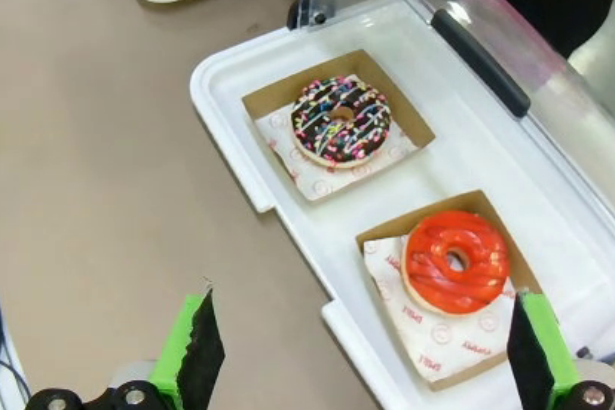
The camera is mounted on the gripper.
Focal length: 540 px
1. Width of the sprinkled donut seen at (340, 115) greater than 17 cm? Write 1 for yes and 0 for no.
0
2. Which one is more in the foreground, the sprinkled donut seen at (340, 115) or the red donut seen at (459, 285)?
the red donut
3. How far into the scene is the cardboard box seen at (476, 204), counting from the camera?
approx. 474 mm
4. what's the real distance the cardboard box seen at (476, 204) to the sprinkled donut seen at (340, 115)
approx. 149 mm
